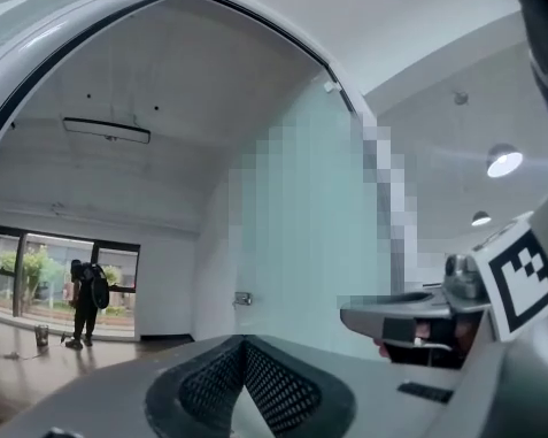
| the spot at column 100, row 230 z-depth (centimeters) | 223 |
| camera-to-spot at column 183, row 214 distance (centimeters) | 315 |
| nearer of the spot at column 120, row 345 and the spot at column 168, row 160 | spot at column 120, row 345 |
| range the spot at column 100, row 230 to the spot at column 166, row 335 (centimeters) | 240 |
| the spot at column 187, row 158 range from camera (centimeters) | 294 |
